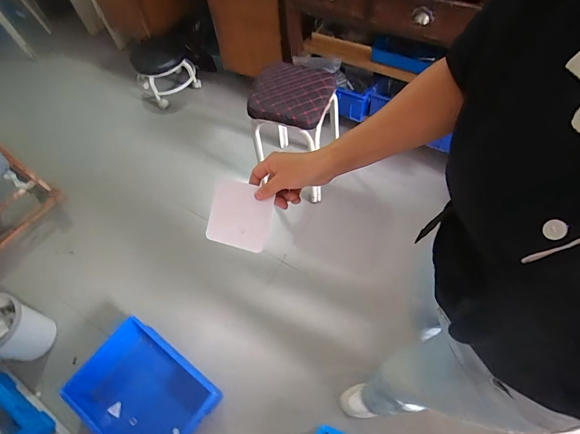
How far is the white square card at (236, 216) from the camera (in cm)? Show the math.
Edges: (249, 183), (233, 247)
Physical size ~ 9.3 cm
Apparent size = sqrt((249 - 233)**2 + (247 - 183)**2) = 66 px
Focal length ~ 330 px
Distance from the camera = focal length * physical size / apparent size = 330 * 9.3 / 66 = 46.5 cm
